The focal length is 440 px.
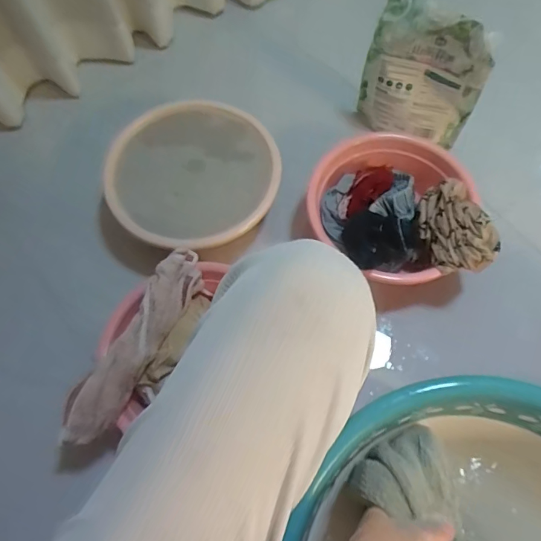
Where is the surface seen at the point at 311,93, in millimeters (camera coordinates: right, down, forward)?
(133, -577, 1449)

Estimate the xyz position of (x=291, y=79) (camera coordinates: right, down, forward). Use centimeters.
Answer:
(6.6, -60.3, 140.4)

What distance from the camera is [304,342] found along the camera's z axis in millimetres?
303

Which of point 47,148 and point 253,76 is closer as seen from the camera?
point 47,148

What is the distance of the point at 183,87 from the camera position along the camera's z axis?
4.089ft

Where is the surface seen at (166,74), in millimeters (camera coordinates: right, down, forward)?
(-282, -531, 1206)

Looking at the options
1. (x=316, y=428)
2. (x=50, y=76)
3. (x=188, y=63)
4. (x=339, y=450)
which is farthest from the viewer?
(x=188, y=63)

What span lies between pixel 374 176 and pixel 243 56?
70.3 cm

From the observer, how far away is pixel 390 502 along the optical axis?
0.376m

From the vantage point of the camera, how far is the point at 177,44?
1173mm

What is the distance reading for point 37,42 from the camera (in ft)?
3.250

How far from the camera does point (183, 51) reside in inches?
46.99

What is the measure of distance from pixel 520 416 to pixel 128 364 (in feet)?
1.601

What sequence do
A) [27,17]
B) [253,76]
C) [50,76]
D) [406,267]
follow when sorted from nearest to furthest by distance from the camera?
[406,267], [27,17], [50,76], [253,76]

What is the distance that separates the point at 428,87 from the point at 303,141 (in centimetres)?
69.0

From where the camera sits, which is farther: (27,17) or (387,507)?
(27,17)

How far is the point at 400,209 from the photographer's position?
0.813 meters

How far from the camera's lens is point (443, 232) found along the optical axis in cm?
75.7

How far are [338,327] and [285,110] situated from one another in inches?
50.28

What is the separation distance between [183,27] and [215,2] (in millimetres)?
107

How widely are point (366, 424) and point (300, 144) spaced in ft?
4.199

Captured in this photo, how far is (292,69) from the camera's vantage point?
138.6 cm

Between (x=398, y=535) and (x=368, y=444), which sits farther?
(x=368, y=444)
